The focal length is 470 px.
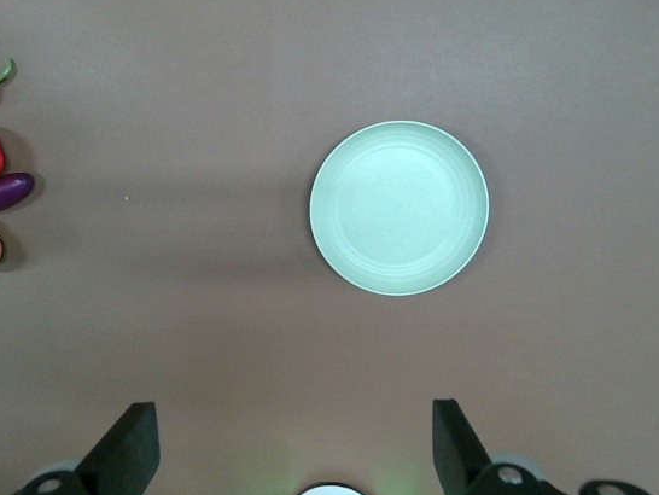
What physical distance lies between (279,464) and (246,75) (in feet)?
1.880

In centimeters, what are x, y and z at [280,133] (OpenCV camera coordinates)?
(-6.3, -14.7, 59.7)

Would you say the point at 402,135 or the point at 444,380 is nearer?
the point at 402,135

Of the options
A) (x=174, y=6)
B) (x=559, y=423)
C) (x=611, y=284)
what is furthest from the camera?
(x=559, y=423)

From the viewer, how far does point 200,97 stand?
1.941ft

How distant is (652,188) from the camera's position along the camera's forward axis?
1.909 feet

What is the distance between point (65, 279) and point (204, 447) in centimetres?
33.0

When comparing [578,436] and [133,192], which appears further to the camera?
[578,436]

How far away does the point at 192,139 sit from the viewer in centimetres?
60.7

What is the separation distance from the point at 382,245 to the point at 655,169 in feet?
1.155

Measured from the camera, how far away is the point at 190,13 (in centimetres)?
56.6

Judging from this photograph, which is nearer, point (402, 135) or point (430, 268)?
point (402, 135)

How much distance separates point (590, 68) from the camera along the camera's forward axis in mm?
551

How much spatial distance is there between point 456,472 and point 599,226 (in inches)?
22.72

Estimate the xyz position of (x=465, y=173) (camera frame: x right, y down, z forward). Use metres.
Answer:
(0.170, -0.093, 0.583)

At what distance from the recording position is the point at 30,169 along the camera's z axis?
0.632 meters

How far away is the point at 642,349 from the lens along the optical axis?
2.093 ft

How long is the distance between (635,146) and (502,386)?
1.185 ft

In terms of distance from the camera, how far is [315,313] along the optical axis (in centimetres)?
65.8

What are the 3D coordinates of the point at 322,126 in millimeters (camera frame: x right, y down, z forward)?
(-9, -154, 590)

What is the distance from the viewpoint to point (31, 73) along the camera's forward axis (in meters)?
0.597

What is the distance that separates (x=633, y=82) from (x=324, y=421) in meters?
0.609

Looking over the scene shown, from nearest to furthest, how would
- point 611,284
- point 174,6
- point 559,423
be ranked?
point 174,6, point 611,284, point 559,423
